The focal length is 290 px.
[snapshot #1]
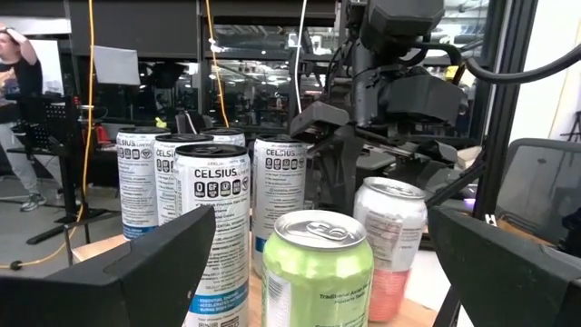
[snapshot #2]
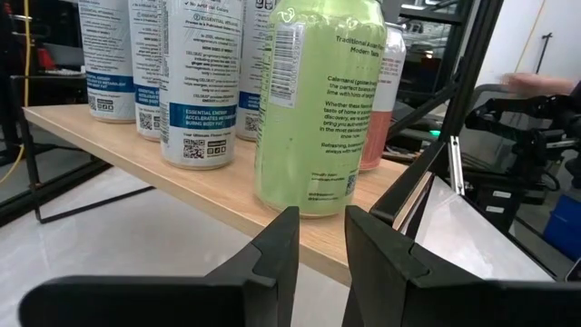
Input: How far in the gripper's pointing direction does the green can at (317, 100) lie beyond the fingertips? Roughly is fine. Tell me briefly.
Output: Approximately 5 cm.
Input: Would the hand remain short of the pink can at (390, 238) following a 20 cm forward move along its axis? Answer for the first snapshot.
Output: no
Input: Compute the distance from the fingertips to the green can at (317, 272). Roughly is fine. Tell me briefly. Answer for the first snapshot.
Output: I'd put it at 5 cm.
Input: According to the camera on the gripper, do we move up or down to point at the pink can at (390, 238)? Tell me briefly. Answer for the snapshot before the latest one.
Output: It's down.
